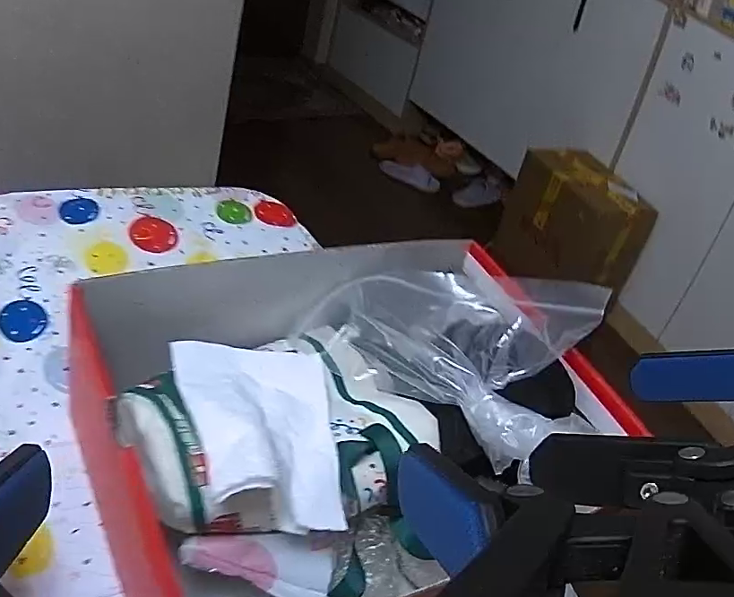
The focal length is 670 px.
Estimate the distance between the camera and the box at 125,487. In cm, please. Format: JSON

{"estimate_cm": 25.5}

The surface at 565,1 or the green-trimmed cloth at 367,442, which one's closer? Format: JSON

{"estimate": "green-trimmed cloth at 367,442"}

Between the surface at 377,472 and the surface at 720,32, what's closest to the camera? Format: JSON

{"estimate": "surface at 377,472"}

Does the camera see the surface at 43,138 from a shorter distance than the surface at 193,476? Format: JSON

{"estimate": false}

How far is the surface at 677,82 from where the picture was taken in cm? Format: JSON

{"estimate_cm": 170.2}

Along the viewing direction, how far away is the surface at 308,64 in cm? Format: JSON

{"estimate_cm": 311.7}

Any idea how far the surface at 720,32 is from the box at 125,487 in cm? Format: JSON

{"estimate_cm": 187.7}

